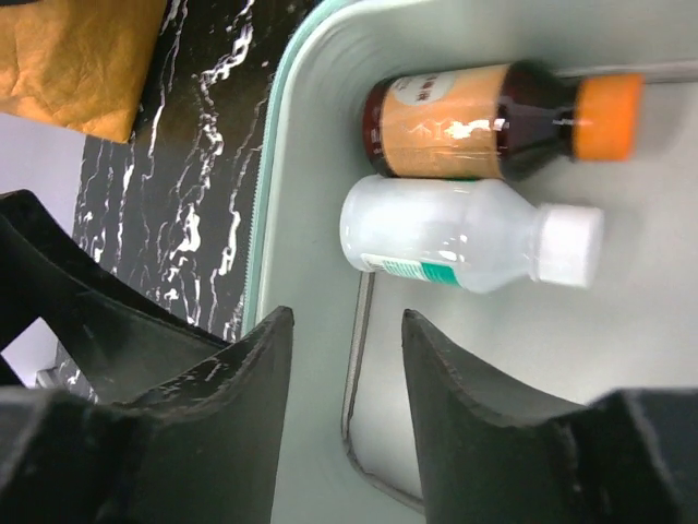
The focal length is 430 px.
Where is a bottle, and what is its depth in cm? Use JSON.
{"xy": [497, 120], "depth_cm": 15.1}
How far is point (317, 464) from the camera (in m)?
0.21
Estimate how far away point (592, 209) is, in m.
0.15
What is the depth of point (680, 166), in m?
0.15
